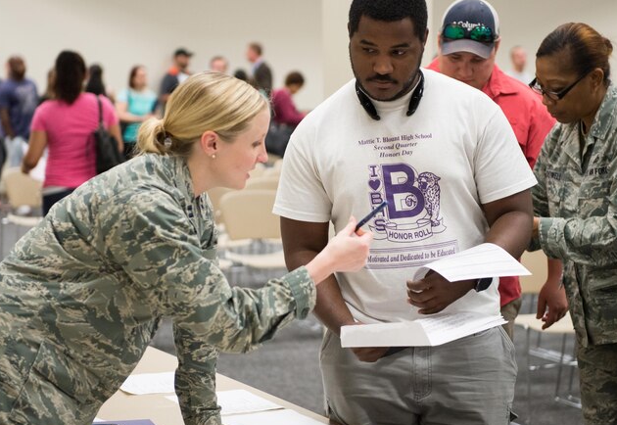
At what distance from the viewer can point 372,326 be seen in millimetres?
2145

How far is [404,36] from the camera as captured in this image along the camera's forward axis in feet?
7.41

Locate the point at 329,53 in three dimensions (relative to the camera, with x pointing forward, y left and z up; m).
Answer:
(4.36, -0.09, 0.67)

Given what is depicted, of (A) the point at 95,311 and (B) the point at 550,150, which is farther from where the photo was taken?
(B) the point at 550,150

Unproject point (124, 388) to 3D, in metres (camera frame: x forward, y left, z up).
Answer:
(2.80, 0.50, -0.48)

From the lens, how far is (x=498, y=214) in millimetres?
2375

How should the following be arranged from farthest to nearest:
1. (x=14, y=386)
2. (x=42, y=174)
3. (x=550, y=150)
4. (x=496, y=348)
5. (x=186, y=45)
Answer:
1. (x=186, y=45)
2. (x=42, y=174)
3. (x=550, y=150)
4. (x=496, y=348)
5. (x=14, y=386)

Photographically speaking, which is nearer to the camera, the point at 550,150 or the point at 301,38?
the point at 550,150

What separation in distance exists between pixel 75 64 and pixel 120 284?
4318mm

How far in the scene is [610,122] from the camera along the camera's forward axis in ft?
8.90

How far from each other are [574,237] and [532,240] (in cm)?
14

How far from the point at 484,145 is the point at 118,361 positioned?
948 mm

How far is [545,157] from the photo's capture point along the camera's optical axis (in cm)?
299

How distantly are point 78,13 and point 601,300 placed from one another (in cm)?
1309

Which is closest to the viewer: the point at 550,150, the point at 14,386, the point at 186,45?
the point at 14,386

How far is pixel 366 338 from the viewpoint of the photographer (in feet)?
7.10

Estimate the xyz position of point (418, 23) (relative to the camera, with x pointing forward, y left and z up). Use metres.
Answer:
(2.29, -0.24, 0.42)

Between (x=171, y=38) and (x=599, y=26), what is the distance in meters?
6.38

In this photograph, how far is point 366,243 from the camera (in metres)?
2.04

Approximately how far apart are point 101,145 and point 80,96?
333 millimetres

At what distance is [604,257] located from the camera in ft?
8.84

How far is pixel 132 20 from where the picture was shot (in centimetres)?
1520
